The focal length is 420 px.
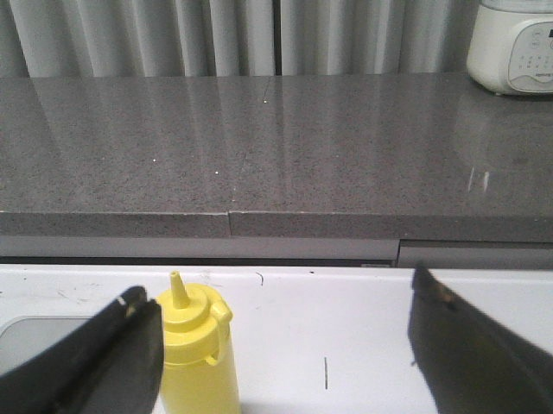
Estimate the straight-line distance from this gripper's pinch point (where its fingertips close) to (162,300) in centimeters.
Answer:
21.3

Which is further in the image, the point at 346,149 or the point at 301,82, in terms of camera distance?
the point at 301,82

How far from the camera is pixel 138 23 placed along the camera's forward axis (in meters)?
1.028

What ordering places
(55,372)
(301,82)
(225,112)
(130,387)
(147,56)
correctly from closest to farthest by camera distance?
(55,372)
(130,387)
(225,112)
(301,82)
(147,56)

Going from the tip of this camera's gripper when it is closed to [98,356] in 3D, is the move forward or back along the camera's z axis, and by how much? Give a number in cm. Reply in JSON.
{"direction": "back", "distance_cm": 3.5}

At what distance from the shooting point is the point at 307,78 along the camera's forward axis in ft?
3.348

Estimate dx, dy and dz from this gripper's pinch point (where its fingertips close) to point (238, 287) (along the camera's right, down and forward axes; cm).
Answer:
(-4.9, 8.8, 44.7)

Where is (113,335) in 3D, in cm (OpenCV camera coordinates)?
(-3.3, 2.8, 8.8)

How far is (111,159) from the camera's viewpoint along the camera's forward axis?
27.03 inches

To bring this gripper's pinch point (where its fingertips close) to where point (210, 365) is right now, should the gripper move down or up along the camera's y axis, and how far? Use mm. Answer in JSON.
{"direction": "down", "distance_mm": 88}

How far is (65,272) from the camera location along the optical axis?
603 mm

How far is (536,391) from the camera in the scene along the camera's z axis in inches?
2.52

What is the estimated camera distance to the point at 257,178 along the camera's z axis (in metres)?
0.618

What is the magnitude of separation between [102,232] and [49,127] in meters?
0.348

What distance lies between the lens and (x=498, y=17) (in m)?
0.815

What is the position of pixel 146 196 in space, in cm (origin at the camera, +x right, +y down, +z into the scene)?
(-17.5, -0.1, 58.7)

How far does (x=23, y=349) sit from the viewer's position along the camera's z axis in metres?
0.449

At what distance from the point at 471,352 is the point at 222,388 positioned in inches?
11.21

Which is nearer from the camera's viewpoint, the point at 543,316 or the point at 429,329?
the point at 429,329

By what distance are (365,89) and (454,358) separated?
0.912m

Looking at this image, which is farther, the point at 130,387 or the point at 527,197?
the point at 527,197

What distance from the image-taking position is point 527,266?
0.570m

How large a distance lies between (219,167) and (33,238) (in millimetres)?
277

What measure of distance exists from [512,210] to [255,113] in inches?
19.12

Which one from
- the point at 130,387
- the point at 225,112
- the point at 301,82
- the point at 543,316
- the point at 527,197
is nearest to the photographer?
the point at 130,387

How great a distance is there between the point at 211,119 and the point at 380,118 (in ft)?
1.048

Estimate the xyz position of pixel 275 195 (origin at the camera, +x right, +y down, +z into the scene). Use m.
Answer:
(0.002, -0.002, 0.577)
